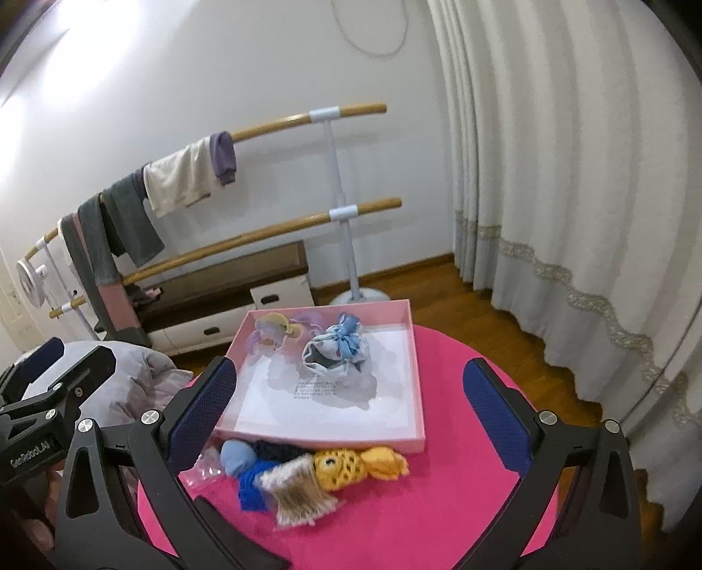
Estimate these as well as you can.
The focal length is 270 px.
**Question:** Is the spot at <482, 248> or the spot at <347, 112> the nearer one?
**Answer:** The spot at <347, 112>.

**Question:** what is distance between the spot at <438, 154> and the spot at <205, 477>
Answer in cm.
**Answer:** 185 centimetres.

**Question:** Tell me the distance from the viewpoint to the spot at <193, 363>. Answer in cm.
**Answer:** 147 centimetres.

**Question:** Quick one: depth of the spot at <173, 223> in cm?
**Answer:** 135 centimetres.

**Question:** Which has the lower depth value, the spot at <441, 185> or the spot at <205, 477>?
**Answer:** The spot at <205, 477>.

**Question:** Could you estimate how far the spot at <438, 154> is from the camera in cm?
**Answer:** 154 centimetres.

**Question:** Tell me the distance between the spot at <193, 363> and the spot at <173, 223>. Answer in cm.
**Answer:** 88 centimetres.

**Question:** Give the 3D distance separating the spot at <441, 185> and the spot at <347, 112>. Answer in cm.
**Answer:** 89 centimetres.

